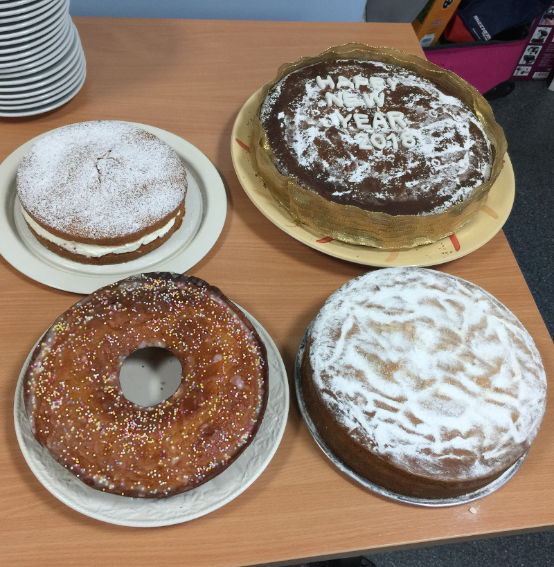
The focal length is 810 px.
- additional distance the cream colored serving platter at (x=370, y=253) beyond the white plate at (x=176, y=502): 15.9 cm
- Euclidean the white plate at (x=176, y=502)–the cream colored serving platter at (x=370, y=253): 36.0 cm
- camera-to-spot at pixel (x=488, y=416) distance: 79.5 cm
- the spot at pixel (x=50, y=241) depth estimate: 90.7 cm
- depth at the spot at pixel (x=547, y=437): 87.2 cm
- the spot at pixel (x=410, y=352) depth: 81.9 cm
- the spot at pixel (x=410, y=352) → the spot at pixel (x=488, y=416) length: 9.8 cm
